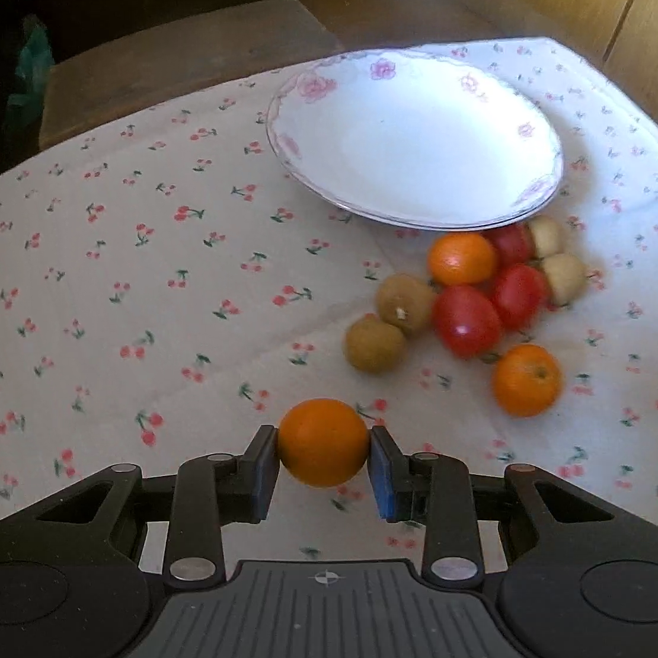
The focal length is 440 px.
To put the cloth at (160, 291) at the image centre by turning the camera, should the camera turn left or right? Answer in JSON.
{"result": "left"}
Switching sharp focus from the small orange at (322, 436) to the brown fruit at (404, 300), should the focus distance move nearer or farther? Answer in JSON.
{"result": "farther"}
